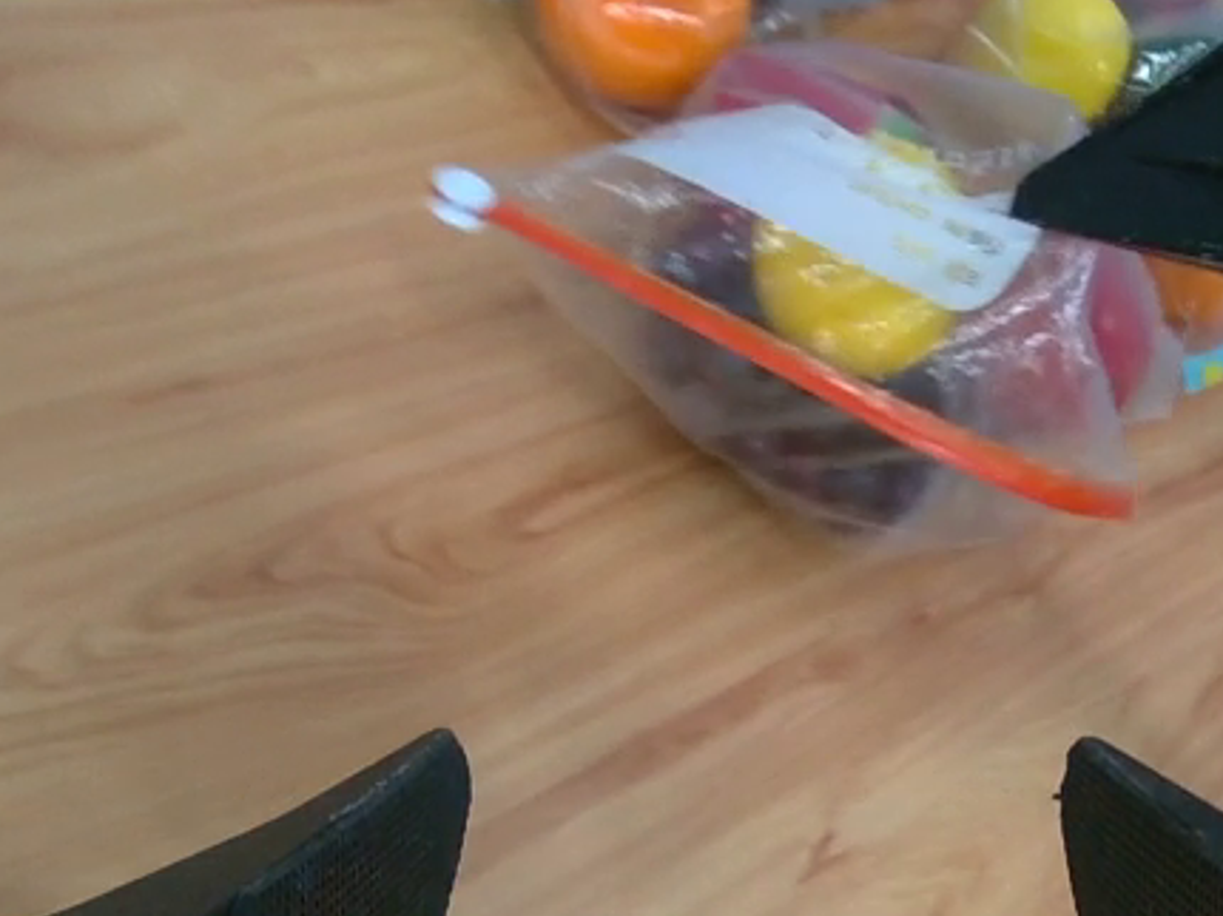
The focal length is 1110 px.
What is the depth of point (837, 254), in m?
0.327
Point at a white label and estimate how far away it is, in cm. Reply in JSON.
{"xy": [786, 163], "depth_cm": 32.5}
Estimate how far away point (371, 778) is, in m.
0.129
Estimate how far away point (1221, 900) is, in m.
0.099
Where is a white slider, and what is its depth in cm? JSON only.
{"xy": [462, 197], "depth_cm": 29.6}
